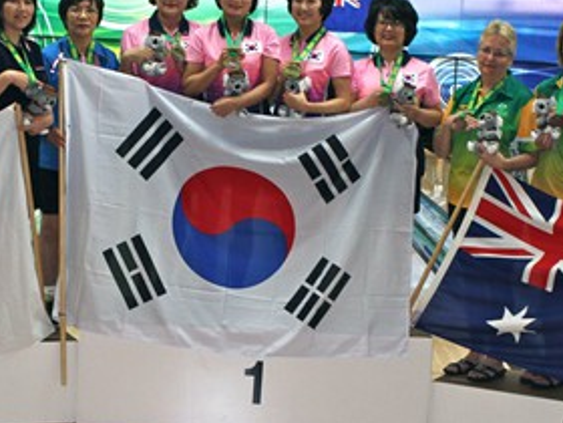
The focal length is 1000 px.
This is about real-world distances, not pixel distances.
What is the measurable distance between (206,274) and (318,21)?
1.23 meters

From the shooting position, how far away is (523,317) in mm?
4191

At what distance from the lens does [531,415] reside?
428 centimetres

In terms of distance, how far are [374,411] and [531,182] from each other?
4.30 ft

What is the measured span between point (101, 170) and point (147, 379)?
0.93m

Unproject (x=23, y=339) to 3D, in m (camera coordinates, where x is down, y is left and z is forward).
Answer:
(0.53, 1.07, 4.14)

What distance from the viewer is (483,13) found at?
11222 mm

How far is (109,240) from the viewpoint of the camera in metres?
4.15

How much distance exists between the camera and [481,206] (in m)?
4.23

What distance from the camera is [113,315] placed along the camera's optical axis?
4.18 meters

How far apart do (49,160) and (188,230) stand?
0.80 metres

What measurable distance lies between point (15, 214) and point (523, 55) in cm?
824

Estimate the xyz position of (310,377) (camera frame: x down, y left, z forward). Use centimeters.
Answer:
(71, -12, 433)

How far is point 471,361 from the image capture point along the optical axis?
460 cm

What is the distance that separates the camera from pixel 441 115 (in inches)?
170

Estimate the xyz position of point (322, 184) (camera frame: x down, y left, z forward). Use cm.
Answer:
(-11, -17, 418)

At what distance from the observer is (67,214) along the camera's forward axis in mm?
4185

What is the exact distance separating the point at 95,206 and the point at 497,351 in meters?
1.79
